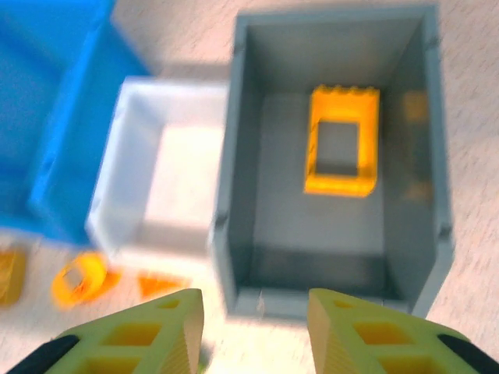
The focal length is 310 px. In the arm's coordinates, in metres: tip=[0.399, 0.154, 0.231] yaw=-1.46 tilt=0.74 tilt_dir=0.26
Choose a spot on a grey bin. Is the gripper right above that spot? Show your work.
Grey bin: pixel (243, 156)
Where the gripper would land: (284, 282)
Offset right in the image ≈ -0.027 m
Offset up in the image ≈ 0.104 m
Image right, in the arm's axes = (cos(yaw), sin(yaw)) = (cos(-1.46), sin(-1.46)) = (0.111, -0.994)
Image up, in the arm's axes = (-sin(yaw), cos(yaw)) = (0.994, 0.111)
Move = offset right · image right + offset up · image up = -0.027 · (0.111, -0.994) + 0.104 · (0.994, 0.111) = (0.100, 0.038) m
Goal = tip + move = (0.399, 0.154) + (0.100, 0.038) = (0.499, 0.192) m
Length of the move = √(0.100² + 0.038²) = 0.107 m
Lined up (within 0.02 m)? 0.107 ≥ 0.02, so no
